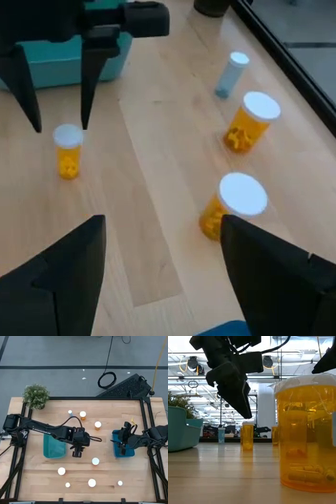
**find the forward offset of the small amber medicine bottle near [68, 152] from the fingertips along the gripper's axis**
approx. 0.187 metres

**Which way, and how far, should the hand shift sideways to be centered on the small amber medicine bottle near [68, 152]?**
0.073 metres to the left

